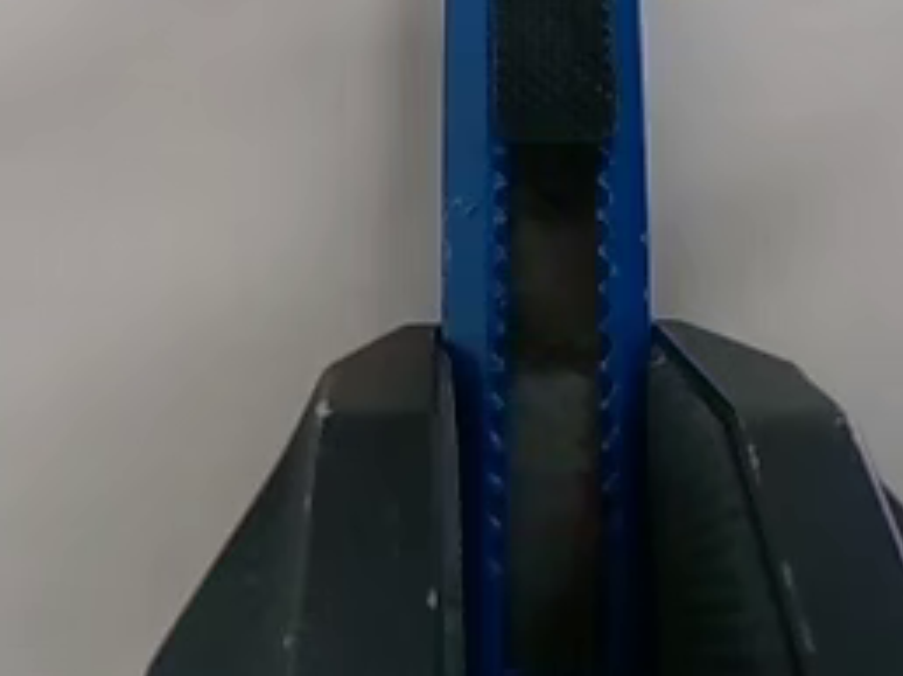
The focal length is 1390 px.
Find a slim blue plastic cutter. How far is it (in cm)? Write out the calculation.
Location: (547, 194)
Endpoints: (447, 201), (647, 198)
Apparent size = √((647 - 447)² + (201 - 198)²) = 200 px
True size ≈ 1.4 cm
Distance = focal length · true size / apparent size = 1390 · 1.4 / 200 = 9.7 cm
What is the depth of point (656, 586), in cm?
8.6
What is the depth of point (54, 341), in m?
0.105
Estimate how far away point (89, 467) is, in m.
0.102
